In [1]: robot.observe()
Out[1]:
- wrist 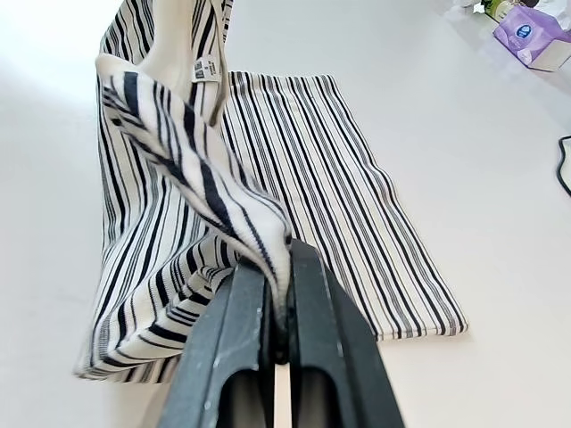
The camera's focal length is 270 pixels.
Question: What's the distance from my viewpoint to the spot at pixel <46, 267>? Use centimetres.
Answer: 18.3 centimetres

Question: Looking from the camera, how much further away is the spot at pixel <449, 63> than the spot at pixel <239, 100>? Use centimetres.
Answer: 16.3 centimetres

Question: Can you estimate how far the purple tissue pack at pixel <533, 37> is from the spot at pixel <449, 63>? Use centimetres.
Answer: 23.0 centimetres

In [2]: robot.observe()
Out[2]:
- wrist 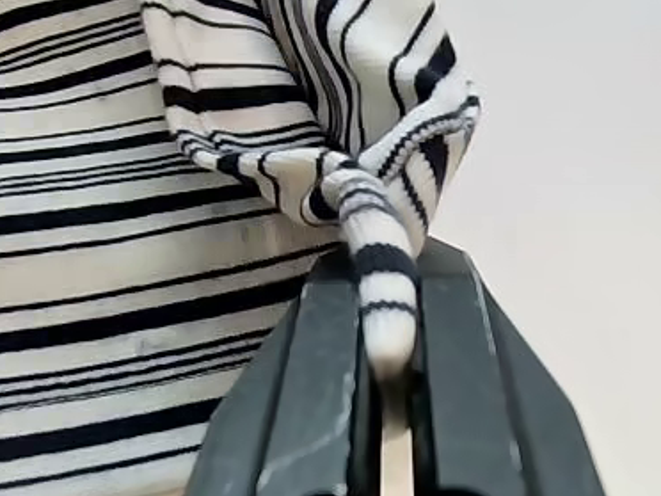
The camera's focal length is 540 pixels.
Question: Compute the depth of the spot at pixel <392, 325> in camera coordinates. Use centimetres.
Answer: 6.7 centimetres

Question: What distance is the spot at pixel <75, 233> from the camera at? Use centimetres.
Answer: 11.9 centimetres

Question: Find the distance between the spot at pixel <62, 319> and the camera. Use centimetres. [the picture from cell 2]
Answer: 11.2 centimetres

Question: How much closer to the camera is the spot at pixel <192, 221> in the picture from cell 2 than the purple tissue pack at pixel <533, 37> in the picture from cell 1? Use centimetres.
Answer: 39.5 centimetres

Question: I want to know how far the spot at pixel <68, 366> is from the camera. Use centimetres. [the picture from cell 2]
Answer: 10.9 centimetres

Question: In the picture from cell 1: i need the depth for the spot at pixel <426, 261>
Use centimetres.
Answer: 25.0 centimetres

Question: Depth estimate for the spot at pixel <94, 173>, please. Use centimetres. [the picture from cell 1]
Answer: 22.4 centimetres

